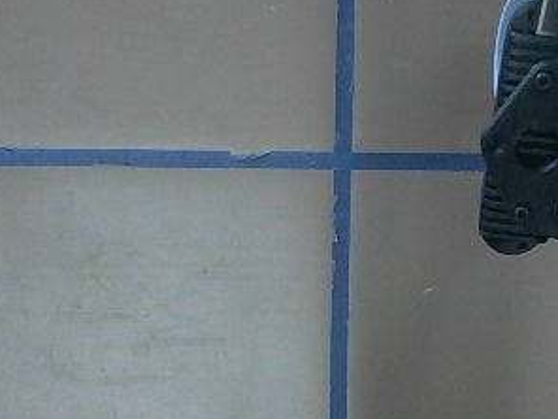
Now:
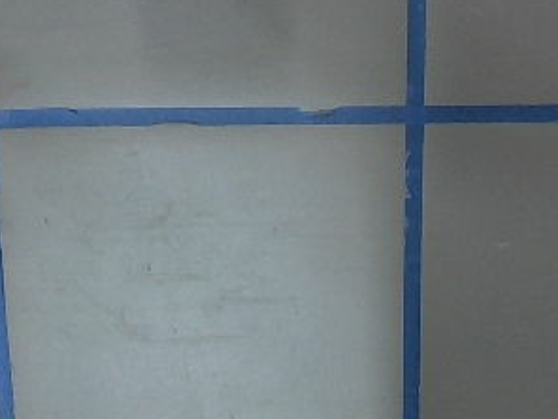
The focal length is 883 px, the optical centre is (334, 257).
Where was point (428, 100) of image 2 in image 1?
[356, 147]
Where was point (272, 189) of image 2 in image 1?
[203, 231]
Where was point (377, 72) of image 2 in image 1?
[307, 119]
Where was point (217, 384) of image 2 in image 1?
out of view
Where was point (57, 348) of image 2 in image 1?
out of view
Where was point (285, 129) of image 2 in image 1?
[217, 172]
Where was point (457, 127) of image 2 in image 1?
[383, 174]
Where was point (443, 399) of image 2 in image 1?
out of view
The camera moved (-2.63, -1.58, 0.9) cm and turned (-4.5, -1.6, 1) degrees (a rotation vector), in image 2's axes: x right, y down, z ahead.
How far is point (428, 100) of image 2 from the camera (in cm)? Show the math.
Same point in image 1: (356, 147)
Lens distortion: small
With the camera's turn undone = (356, 147) rotated by (4.5, 1.6, -1) degrees = (379, 75)
Shift in x = 379 - 428 = -49 px
Pixels from centre = 379 - 334 = 45 px
Depth = (focal length * move right - pixels from centre * move ahead) / shift = (883 * (-2.63) - 45 * 0.9) / (-49) = (-2322.29 - 40.5) / (-49) = -2362.79 / (-49) = 48.2 cm
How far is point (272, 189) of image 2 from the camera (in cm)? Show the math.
Same point in image 1: (203, 231)
Lens distortion: small
With the camera's turn undone = (203, 231) rotated by (4.5, 1.6, -1) degrees = (226, 164)
Shift in x = 226 - 272 = -46 px
Pixels from centre = 226 - 334 = -108 px
Depth = (focal length * move right - pixels from centre * move ahead) / shift = (883 * (-2.63) - (-108) * 0.9) / (-46) = (-2322.29 - (-97.2)) / (-46) = -2225.09 / (-46) = 48.4 cm
